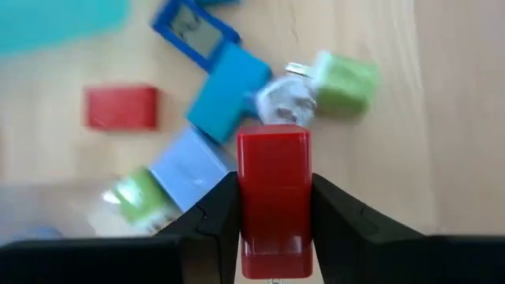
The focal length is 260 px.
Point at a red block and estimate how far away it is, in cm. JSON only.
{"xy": [121, 106], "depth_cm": 19.8}
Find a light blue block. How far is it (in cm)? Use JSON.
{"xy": [241, 75], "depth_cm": 17.2}
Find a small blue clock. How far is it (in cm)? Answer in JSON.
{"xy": [188, 27], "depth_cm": 19.1}
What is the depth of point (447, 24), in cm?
15.3
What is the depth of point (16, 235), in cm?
25.0
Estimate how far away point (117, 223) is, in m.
0.216
